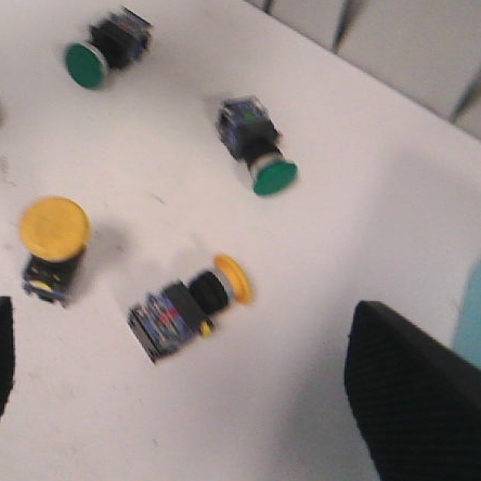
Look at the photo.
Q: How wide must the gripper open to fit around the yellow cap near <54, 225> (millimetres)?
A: 36 mm
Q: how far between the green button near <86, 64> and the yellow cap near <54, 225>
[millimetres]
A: 191 mm
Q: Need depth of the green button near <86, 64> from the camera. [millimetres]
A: 437 mm
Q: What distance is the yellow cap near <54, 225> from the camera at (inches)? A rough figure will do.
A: 12 in
